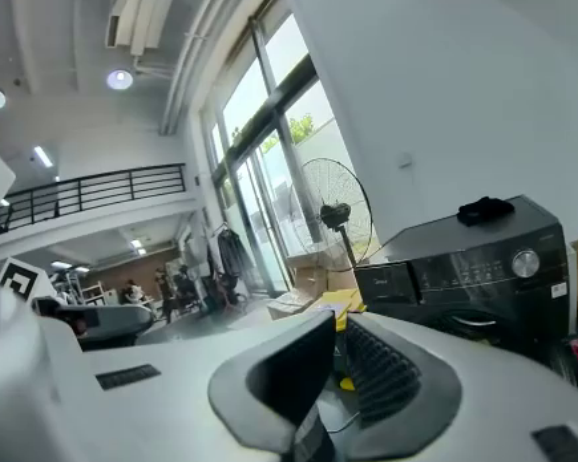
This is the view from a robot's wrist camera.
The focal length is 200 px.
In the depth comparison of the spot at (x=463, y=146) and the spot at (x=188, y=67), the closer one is the spot at (x=463, y=146).
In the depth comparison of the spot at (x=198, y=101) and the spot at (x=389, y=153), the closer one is the spot at (x=389, y=153).
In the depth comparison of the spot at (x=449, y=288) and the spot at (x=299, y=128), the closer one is the spot at (x=449, y=288).
